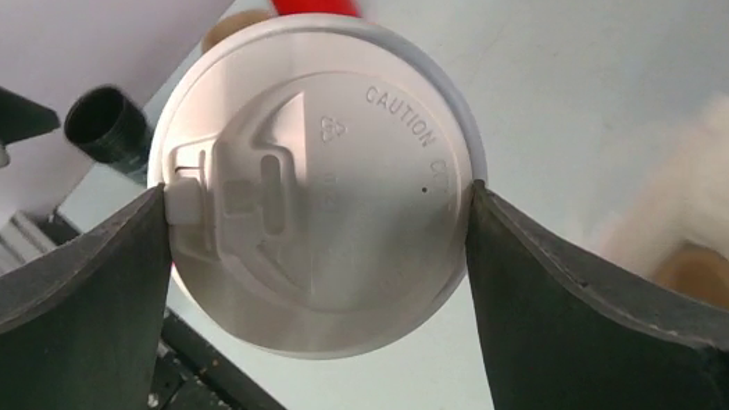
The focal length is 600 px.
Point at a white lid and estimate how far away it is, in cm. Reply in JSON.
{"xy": [320, 157], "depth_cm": 14.4}
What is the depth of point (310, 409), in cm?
60.0
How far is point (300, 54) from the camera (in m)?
0.143
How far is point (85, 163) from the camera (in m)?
0.948
